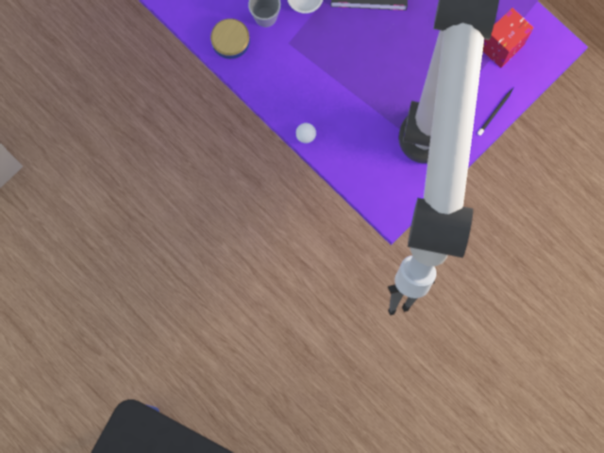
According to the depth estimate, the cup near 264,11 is 8.9 feet from the camera.
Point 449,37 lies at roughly 6.7 feet from the camera.
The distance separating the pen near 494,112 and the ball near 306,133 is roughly 1.4 feet.
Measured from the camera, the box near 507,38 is 8.5 feet away.
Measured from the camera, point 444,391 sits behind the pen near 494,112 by 2.2 feet.
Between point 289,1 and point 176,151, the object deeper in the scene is point 176,151.
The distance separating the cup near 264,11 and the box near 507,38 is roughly 1.8 feet.
